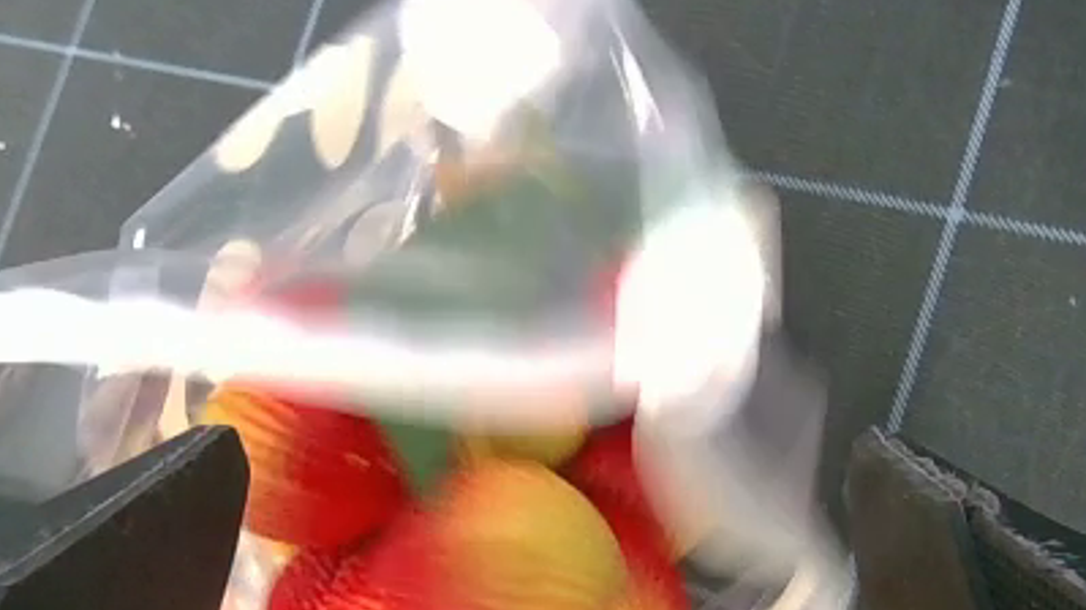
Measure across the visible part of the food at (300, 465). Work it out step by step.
Physical size ≈ 2.6 cm
Endpoints: (276, 541), (319, 406)
Apparent size = √((319 - 276)² + (541 - 406)²) = 142 px
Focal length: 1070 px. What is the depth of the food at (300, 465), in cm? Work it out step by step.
Depth = focal length · physical size / apparent size = 1070 · 2.6 / 142 = 19.6 cm
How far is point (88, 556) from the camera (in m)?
0.10
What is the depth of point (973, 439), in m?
0.25
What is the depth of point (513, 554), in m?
0.19
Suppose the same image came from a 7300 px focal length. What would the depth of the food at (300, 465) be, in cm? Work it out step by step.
Depth = focal length · physical size / apparent size = 7300 · 2.6 / 142 = 133.7 cm
